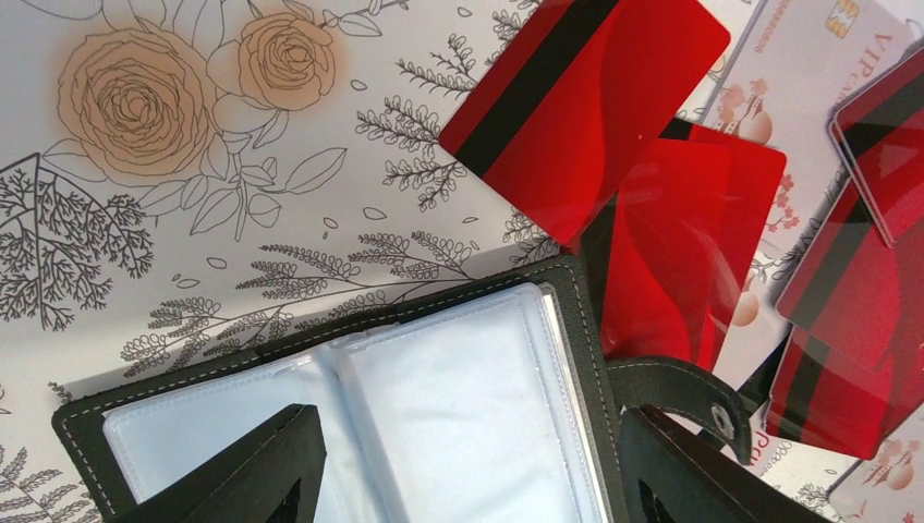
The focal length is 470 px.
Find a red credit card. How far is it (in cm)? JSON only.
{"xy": [605, 62], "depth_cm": 14.4}
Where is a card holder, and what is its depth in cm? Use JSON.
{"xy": [466, 392], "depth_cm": 14.2}
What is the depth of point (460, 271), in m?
0.149
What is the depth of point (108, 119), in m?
0.126
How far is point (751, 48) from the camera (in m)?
0.152
